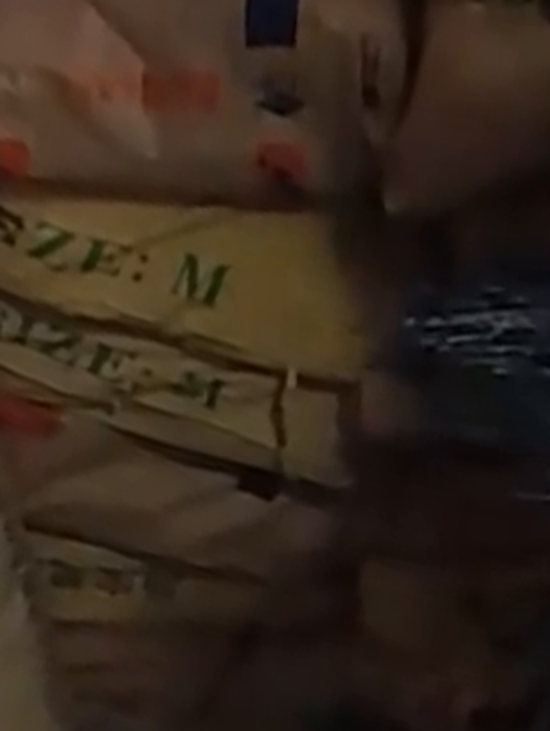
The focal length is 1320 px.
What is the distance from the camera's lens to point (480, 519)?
130.6 centimetres

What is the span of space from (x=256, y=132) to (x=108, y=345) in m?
0.299

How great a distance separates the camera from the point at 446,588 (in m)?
1.410

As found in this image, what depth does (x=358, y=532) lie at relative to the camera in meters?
1.382

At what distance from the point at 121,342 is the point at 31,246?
14.0 centimetres

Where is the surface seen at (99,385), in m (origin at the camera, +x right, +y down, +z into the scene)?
(-0.186, 0.021, 1.394)

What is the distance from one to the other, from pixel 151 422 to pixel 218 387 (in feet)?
0.335

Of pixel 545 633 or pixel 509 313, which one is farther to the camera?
pixel 545 633

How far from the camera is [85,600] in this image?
5.051 feet

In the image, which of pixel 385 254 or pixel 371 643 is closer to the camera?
pixel 385 254

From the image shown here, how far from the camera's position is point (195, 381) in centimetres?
135.4

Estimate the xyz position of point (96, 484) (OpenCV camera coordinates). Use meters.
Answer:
(-0.202, 0.134, 1.475)

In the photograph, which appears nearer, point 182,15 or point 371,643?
point 182,15

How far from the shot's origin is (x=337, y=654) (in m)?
1.484

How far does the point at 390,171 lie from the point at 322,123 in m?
0.076

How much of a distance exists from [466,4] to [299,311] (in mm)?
308

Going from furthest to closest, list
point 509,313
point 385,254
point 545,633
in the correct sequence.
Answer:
point 545,633, point 385,254, point 509,313

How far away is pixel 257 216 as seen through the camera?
1231 mm

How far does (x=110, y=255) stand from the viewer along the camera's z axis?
4.243ft

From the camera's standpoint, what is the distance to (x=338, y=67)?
1.149m

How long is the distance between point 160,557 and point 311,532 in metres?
0.208

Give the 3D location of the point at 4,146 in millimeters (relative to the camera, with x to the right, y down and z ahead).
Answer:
(-249, -200, 1222)

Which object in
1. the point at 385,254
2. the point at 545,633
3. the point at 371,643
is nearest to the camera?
the point at 385,254
